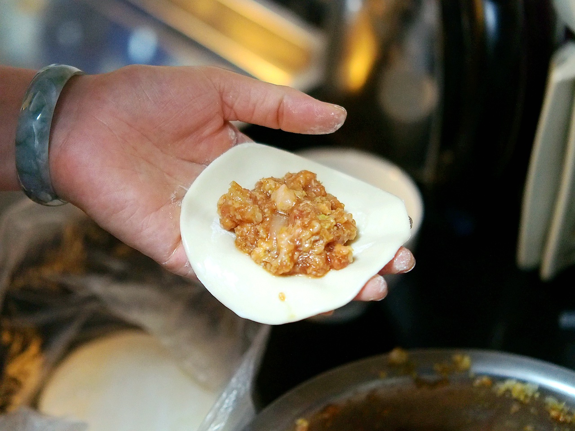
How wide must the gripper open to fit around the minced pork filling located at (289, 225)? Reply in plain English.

6.7 cm wide.

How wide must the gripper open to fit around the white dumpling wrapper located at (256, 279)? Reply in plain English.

10.4 cm wide.

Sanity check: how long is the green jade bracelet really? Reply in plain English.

6.1 cm or so.

